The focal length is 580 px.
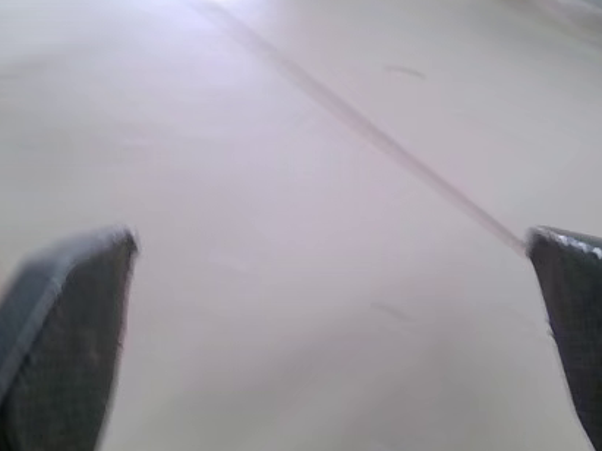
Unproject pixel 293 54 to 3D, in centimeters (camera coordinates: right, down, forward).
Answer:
(-0.4, -9.7, 32.7)

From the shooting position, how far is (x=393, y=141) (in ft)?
0.88

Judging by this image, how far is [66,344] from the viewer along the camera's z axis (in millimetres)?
68

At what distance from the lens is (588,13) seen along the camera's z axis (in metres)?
0.32

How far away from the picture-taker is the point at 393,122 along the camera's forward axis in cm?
27.8

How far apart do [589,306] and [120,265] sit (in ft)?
0.23

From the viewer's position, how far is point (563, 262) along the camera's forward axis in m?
0.09

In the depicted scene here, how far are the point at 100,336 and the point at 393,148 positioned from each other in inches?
8.00

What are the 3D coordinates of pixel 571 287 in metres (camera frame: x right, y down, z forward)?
(0.040, 0.009, 0.088)

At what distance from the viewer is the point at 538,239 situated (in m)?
0.10

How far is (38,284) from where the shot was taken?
0.07m

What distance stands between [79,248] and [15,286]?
12 mm

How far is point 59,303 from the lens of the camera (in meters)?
0.07

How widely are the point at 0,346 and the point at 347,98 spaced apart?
0.828 ft

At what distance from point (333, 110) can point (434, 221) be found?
88 millimetres

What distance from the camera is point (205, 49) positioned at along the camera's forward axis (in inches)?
13.23

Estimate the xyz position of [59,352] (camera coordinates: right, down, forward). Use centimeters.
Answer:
(-2.8, 1.5, 6.6)
